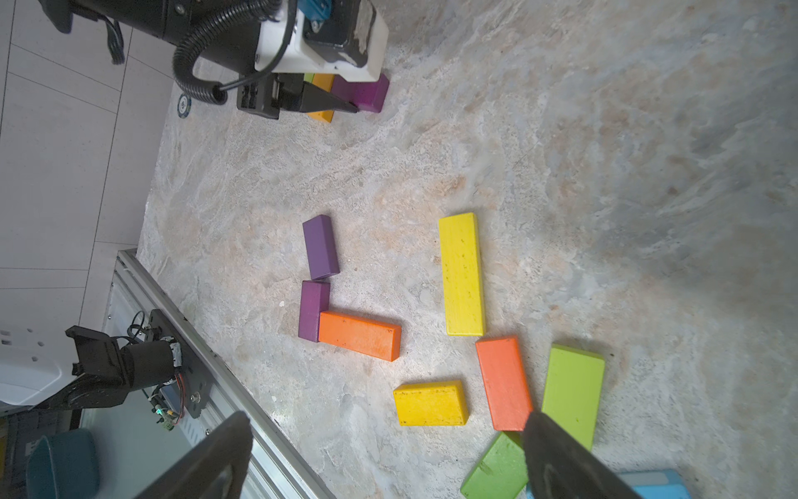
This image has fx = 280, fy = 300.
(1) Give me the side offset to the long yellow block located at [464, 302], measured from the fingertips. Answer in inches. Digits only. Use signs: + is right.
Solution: 2.4
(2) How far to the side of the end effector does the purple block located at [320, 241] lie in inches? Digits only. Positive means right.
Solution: -2.9
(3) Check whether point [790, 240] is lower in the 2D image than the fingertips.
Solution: no
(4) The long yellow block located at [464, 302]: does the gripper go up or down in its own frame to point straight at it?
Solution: down
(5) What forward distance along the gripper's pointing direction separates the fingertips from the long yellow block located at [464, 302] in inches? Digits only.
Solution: 4.9
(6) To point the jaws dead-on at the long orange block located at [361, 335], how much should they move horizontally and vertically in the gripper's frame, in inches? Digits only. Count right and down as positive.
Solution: (-1.0, 3.6)
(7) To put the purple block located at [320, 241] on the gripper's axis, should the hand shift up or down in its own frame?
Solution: down
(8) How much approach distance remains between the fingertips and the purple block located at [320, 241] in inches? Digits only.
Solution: 8.6
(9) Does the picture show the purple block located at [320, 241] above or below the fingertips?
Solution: above
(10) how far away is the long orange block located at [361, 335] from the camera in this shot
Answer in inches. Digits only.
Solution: 10.7
